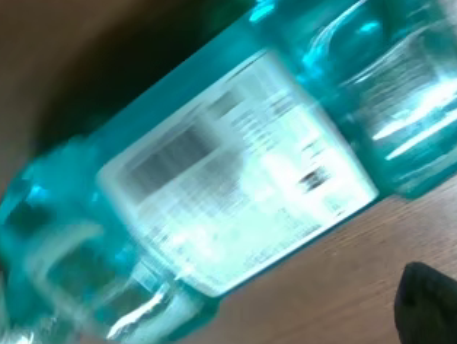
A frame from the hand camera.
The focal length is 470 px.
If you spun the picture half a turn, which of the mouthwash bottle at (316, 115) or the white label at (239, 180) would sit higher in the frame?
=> the white label
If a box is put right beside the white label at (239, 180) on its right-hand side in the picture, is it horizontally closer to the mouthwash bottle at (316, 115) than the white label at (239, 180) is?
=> yes
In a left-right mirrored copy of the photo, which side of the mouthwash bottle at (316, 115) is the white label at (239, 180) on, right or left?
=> right
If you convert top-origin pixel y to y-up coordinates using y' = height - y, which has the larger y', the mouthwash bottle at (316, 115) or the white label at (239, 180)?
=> the mouthwash bottle
